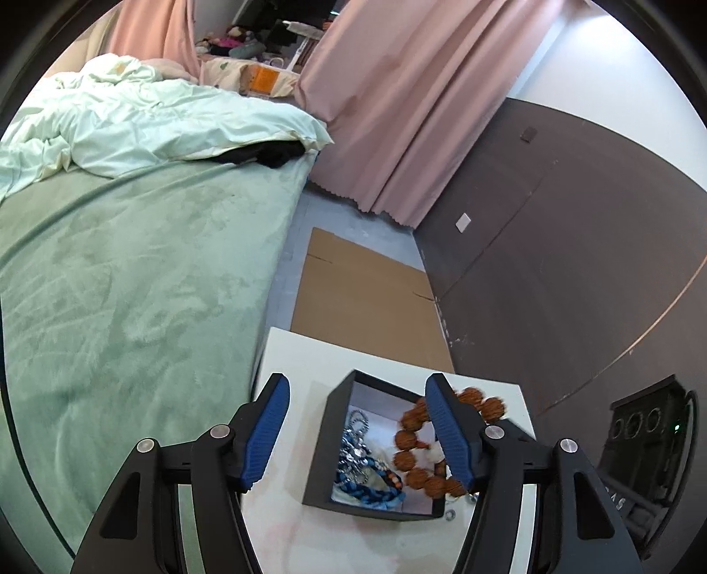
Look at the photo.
> Let me know the depth of the box at x=335, y=439. Answer in a sentence.
The depth at the box at x=335, y=439 is 19 cm.
> Find the distance between the spot at pixel x=453, y=447 and the camera. Answer in a sentence.
In this image, the depth of the spot at pixel x=453, y=447 is roughly 8 cm.
> Tell me by how much the spot at pixel x=416, y=169 is farther from the camera than the spot at pixel x=490, y=410. Answer in a sentence.
The range offset of the spot at pixel x=416, y=169 beyond the spot at pixel x=490, y=410 is 126 cm.
> Estimate the camera's range to the spot at pixel x=366, y=330. Answer in a sentence.
The distance from the camera to the spot at pixel x=366, y=330 is 102 cm.
